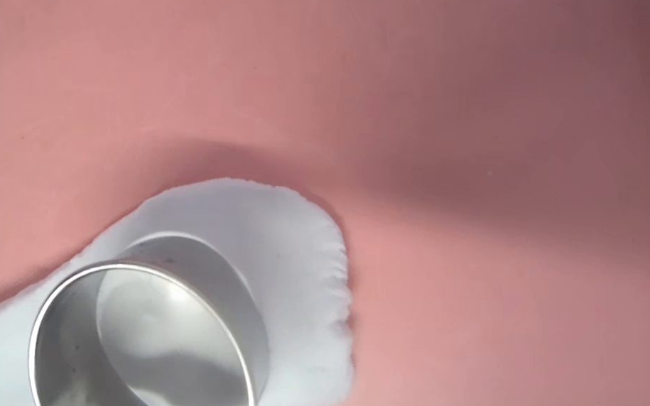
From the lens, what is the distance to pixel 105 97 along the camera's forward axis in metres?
0.17

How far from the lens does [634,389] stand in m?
0.17

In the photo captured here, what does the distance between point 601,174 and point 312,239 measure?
0.278 feet

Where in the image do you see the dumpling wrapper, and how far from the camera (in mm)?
(302, 287), 172 mm

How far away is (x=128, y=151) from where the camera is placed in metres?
0.17

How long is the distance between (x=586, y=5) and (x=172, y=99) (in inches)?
5.06

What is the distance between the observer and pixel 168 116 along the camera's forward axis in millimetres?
168

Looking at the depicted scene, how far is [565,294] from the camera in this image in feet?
0.56

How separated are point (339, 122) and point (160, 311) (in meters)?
0.09

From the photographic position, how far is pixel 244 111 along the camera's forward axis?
16.7cm

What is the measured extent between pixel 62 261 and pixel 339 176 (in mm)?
114

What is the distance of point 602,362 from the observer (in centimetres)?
17.4

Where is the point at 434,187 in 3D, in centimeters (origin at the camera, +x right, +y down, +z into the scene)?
(3.2, -0.5, 16.9)

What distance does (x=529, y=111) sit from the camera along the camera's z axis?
165mm

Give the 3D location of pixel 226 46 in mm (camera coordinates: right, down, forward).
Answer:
(-35, -52, 165)
